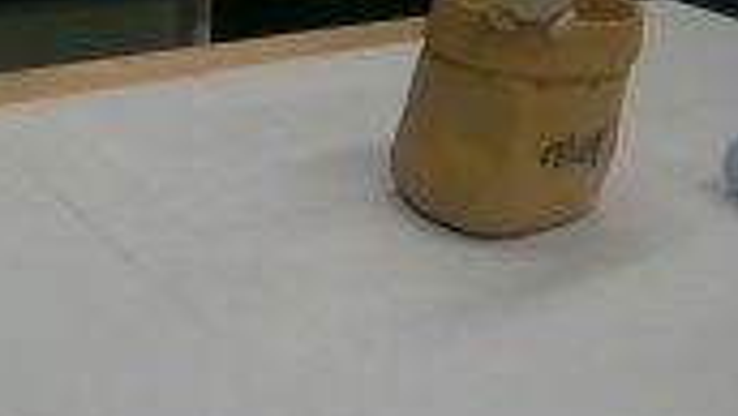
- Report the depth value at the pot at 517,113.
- Roughly 32.5 centimetres.
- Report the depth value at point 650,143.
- Roughly 45.5 centimetres.
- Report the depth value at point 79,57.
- Roughly 183.4 centimetres.
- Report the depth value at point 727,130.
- Roughly 48.2 centimetres.
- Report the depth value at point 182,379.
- Roughly 24.7 centimetres.
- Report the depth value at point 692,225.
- Roughly 37.7 centimetres.
